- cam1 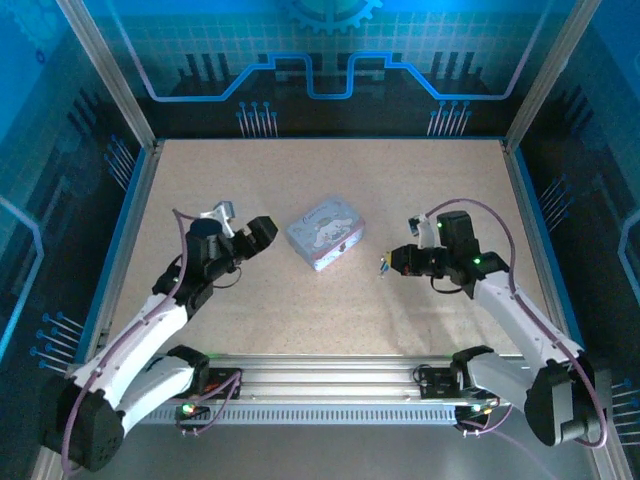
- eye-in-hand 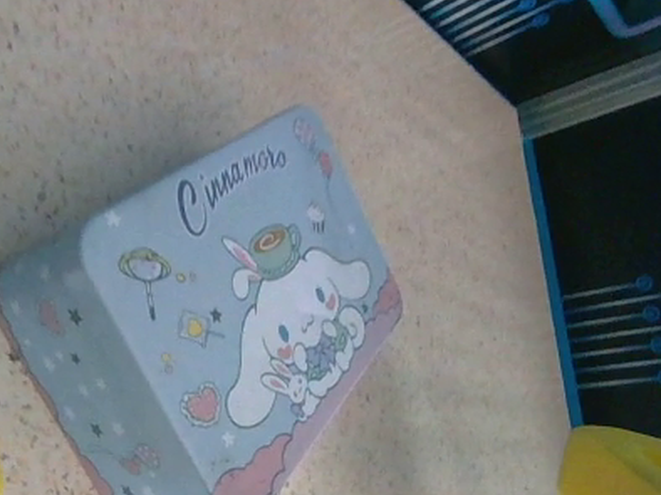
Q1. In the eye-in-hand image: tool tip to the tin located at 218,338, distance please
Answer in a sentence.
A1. From the end effector fingertips to the tin located at 218,338 it is 16.1 centimetres.

